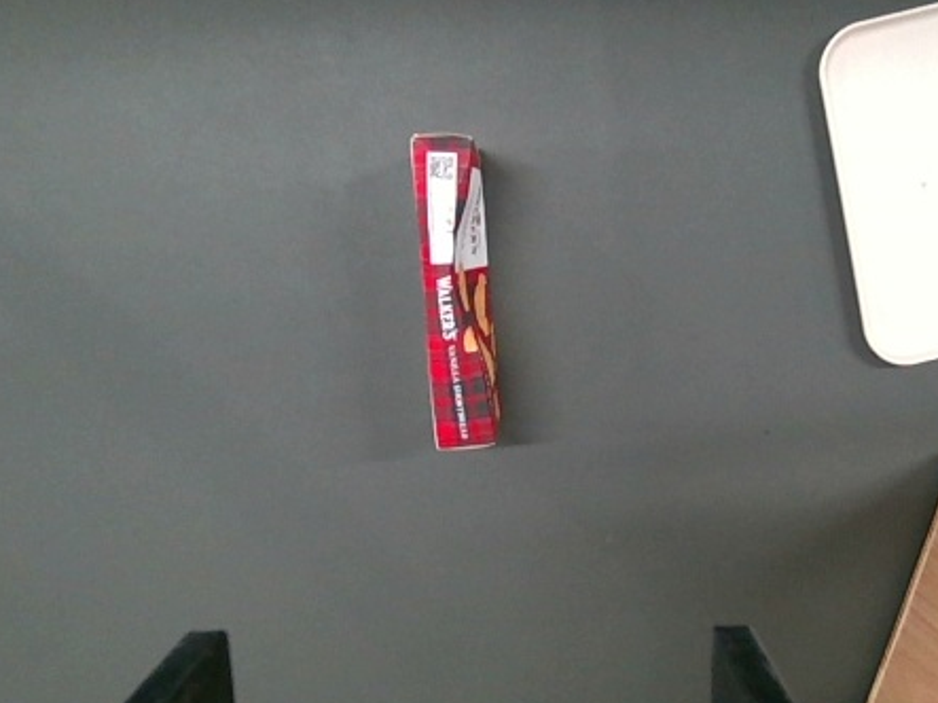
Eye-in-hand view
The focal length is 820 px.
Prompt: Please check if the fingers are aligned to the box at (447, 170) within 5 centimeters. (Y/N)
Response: N

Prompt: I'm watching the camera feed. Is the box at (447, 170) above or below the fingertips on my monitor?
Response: above

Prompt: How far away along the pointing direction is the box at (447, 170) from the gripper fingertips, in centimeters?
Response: 40.0 centimeters

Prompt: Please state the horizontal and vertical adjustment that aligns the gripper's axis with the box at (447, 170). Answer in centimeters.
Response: left: 3.7 centimeters, up: 11.9 centimeters

